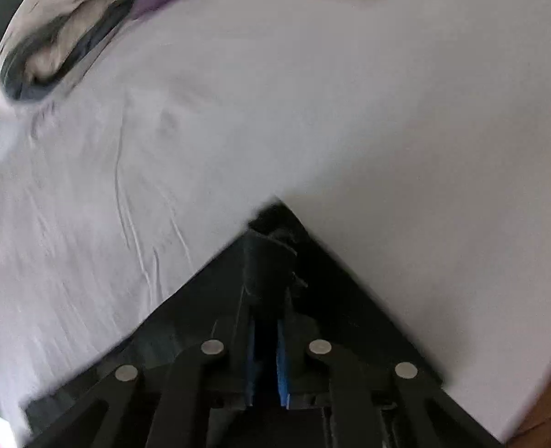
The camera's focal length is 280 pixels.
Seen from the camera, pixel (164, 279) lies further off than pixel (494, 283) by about 11 cm.
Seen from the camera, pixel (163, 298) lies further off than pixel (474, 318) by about 10 cm.
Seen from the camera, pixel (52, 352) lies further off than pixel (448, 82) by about 8 cm.
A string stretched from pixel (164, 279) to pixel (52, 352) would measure 29 cm.
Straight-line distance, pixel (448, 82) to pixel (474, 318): 24 cm.
